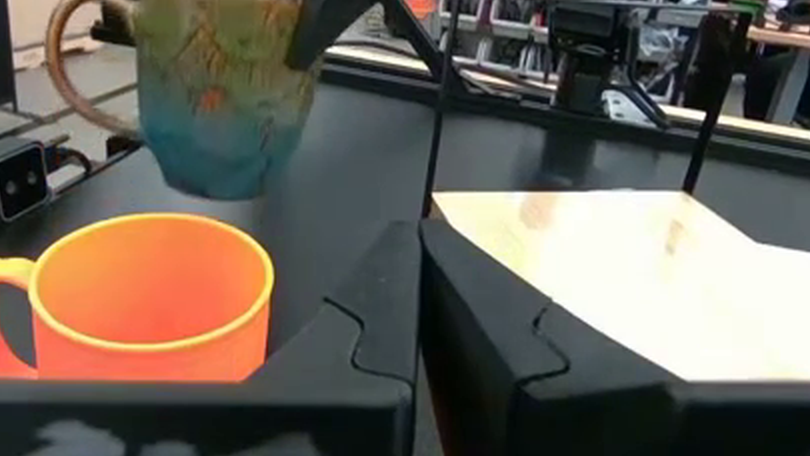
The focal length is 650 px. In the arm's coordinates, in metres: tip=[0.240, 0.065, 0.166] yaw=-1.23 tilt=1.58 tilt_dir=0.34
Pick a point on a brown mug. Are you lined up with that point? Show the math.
Brown mug: at (219, 73)
Spot straight below the gripper: below the image
Offset right in the image ~ -0.072 m
Offset up in the image ~ 0.214 m
Image right, in the arm's axes = (cos(yaw), sin(yaw)) = (cos(-1.23), sin(-1.23)) = (0.334, -0.942)
Image up, in the arm's axes = (-sin(yaw), cos(yaw)) = (0.942, 0.334)
Move = offset right * image right + offset up * image up = -0.072 * (0.334, -0.942) + 0.214 * (0.942, 0.334) = (0.178, 0.139) m
Target = tip + move = (0.240, 0.065) + (0.178, 0.139) = (0.418, 0.204) m
Distance to move = sqrt(0.178**2 + 0.139**2) = 0.226 m
Lined up (within 0.02 m)? 0.226 >= 0.02, so no
